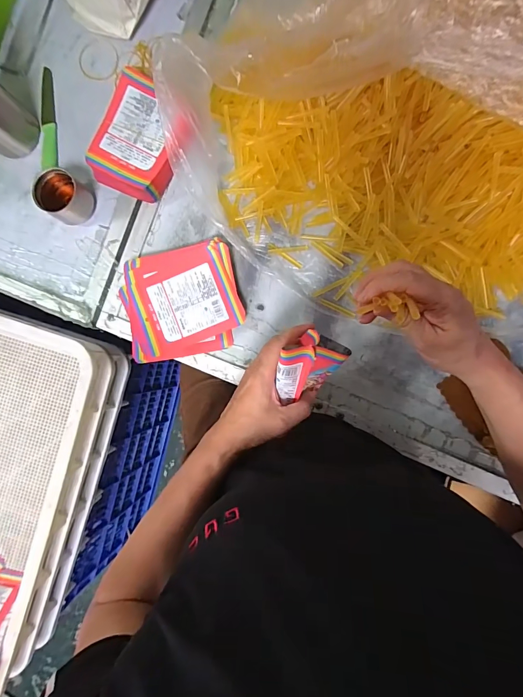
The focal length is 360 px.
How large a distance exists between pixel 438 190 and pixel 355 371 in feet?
0.831

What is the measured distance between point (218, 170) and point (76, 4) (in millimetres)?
284

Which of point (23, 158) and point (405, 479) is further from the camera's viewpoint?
point (23, 158)

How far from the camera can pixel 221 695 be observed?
0.598ft

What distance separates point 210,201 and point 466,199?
323 mm

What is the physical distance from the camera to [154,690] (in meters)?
0.195

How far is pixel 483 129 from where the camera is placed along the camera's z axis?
42.7 centimetres

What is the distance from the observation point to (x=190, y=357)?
0.522 metres

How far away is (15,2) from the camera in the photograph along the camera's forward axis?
0.539 m

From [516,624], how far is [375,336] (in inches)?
12.41

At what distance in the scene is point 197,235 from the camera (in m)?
0.523

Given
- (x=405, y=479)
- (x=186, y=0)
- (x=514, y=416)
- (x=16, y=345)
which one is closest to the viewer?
(x=514, y=416)

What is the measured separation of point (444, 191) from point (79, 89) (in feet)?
1.775

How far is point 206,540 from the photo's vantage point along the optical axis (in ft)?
0.869

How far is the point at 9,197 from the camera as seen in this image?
0.545 m

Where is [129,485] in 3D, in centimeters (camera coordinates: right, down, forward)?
(-36.1, 37.8, 98.1)

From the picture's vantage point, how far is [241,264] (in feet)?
1.664

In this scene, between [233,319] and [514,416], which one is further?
[233,319]

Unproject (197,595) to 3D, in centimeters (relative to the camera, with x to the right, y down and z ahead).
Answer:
(-4.3, 16.5, 23.6)

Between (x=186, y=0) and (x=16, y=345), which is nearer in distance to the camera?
(x=186, y=0)

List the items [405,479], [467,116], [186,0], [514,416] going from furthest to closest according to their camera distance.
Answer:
[186,0]
[467,116]
[405,479]
[514,416]

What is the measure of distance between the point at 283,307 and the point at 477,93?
0.325m

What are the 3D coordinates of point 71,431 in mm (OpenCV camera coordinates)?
(-306, 133, 577)
